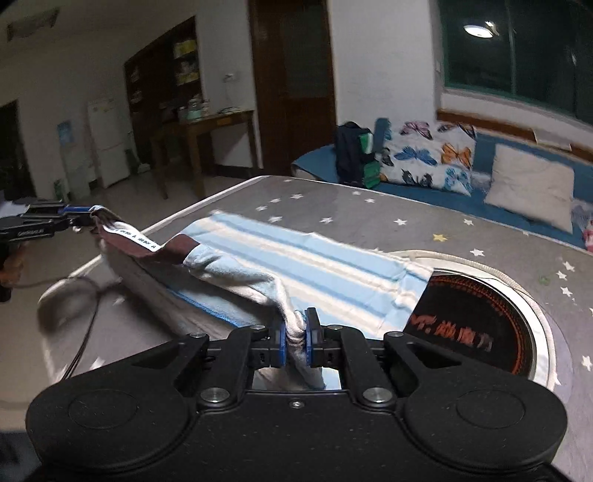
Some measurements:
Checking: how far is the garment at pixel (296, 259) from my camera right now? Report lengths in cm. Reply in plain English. From where the picture was taken, the garment at pixel (296, 259) is about 40.9 centimetres away.
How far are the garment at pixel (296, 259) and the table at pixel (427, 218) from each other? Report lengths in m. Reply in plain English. The direct distance between the garment at pixel (296, 259) and the table at pixel (427, 218) works out to 0.288 metres.
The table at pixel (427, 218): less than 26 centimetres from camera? no
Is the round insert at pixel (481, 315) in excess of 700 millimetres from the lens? no
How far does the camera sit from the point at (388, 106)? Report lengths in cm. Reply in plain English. Along the camera's viewing axis, the point at (388, 106) is 180.8 centimetres out.
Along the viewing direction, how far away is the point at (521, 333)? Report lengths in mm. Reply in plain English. From the lens, the point at (521, 333) is about 252 millimetres away.
